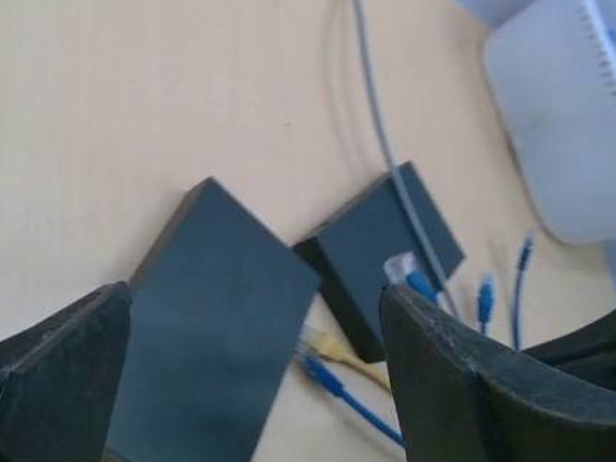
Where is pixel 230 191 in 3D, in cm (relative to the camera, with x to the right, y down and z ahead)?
(-5.1, -2.6, 36.8)

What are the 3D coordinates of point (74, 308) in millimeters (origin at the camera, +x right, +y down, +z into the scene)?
(-51, 17, 121)

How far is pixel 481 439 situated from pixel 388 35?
56.8cm

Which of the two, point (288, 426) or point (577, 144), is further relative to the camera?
point (577, 144)

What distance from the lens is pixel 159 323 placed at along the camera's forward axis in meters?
0.28

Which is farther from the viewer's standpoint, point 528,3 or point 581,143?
point 528,3

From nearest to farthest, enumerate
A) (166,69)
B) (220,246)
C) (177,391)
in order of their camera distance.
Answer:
(177,391), (220,246), (166,69)

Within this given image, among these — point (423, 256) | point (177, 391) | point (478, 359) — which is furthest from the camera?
point (423, 256)

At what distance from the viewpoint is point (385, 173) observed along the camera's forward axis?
0.47m

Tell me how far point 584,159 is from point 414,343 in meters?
0.60

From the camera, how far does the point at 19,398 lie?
0.274 ft

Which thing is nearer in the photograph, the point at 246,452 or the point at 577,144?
the point at 246,452

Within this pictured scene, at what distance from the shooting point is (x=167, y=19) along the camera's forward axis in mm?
381

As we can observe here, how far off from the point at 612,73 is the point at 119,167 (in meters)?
0.52

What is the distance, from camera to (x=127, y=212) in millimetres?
310

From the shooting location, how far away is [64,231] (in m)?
0.28

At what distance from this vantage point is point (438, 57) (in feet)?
2.16

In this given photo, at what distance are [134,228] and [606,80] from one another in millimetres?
526

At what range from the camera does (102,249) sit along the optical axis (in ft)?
0.96

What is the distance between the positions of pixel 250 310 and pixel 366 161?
213mm

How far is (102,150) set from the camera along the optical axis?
1.023ft

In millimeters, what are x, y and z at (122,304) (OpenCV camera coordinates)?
(-47, 18, 141)

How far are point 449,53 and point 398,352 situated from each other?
623 mm
